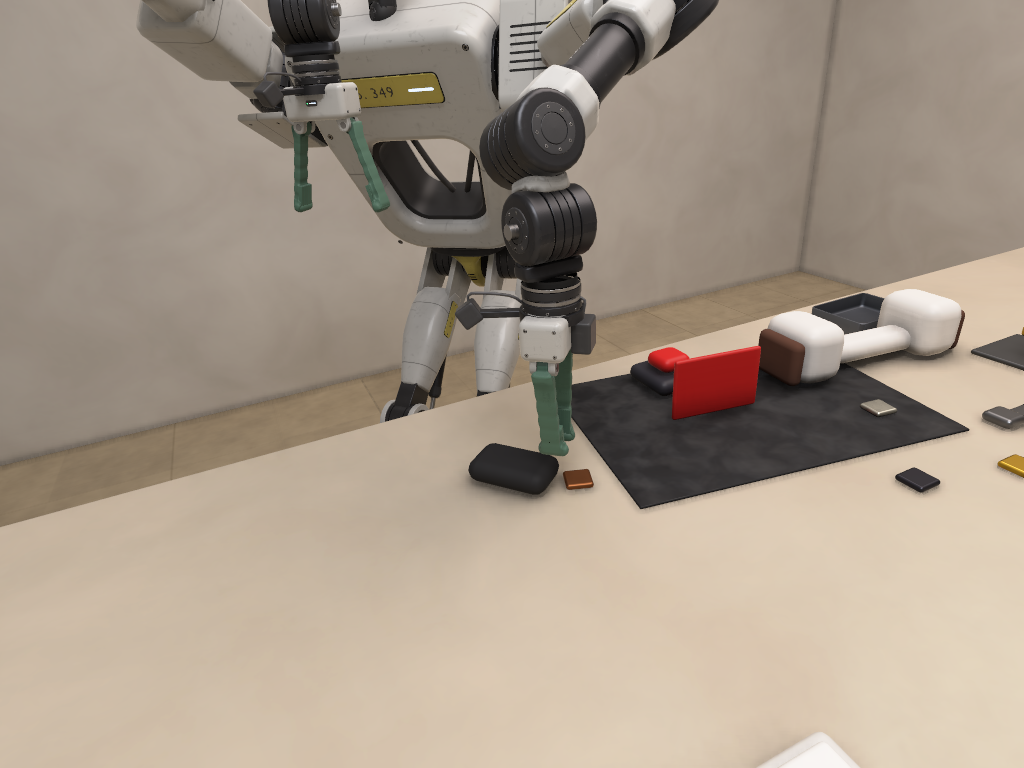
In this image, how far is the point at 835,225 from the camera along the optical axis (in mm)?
3587

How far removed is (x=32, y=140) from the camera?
2095 mm

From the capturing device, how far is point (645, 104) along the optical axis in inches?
118.60

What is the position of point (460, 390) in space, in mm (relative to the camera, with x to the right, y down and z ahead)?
(-228, 29, 2734)

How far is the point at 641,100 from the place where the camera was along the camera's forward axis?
9.827 feet

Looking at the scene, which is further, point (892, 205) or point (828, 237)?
point (828, 237)

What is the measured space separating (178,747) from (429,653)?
0.202 meters

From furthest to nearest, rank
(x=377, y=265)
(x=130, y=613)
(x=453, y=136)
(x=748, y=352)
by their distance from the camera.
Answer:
1. (x=377, y=265)
2. (x=453, y=136)
3. (x=748, y=352)
4. (x=130, y=613)

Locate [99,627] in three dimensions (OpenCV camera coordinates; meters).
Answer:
(-0.399, 0.236, 0.597)

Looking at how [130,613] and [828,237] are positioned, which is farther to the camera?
[828,237]

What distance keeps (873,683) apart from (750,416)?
0.417 meters

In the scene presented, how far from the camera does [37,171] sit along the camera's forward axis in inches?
83.92

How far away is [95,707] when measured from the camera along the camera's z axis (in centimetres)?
51.8

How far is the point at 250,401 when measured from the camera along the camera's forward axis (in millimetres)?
2747

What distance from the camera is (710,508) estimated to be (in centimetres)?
69.2

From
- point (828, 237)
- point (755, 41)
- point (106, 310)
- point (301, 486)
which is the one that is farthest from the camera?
point (828, 237)

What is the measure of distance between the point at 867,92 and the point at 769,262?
993 mm

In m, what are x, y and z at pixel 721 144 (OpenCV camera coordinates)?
(1.117, -1.276, 3.290)

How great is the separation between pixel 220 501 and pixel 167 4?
2.499 ft

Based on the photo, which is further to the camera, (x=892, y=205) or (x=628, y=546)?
(x=892, y=205)

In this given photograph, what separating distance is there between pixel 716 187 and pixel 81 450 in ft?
10.770

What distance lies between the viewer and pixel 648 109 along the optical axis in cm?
303.0

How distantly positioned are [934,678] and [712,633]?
0.549 ft
